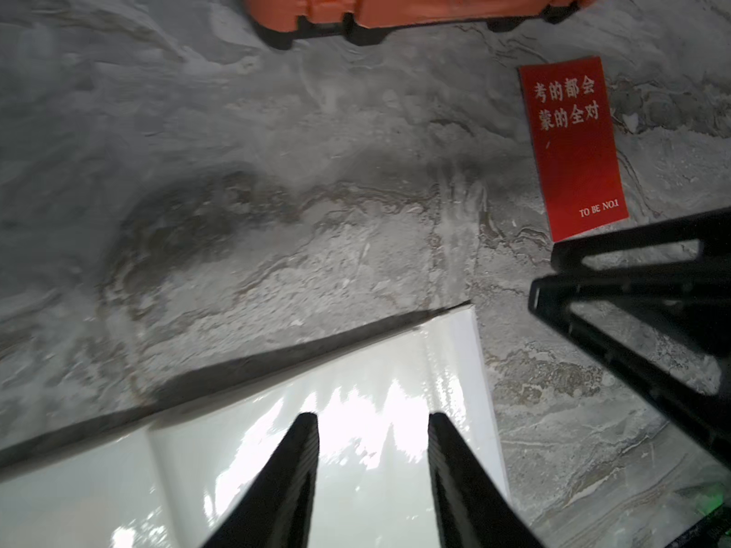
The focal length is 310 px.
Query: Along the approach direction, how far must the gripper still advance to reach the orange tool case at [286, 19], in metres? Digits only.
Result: 0.143
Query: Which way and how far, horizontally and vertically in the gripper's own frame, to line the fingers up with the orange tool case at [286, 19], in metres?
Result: 0.049 left, then 0.122 up
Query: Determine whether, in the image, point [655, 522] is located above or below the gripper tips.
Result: below
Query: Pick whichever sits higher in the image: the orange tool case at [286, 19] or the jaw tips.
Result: the orange tool case at [286, 19]
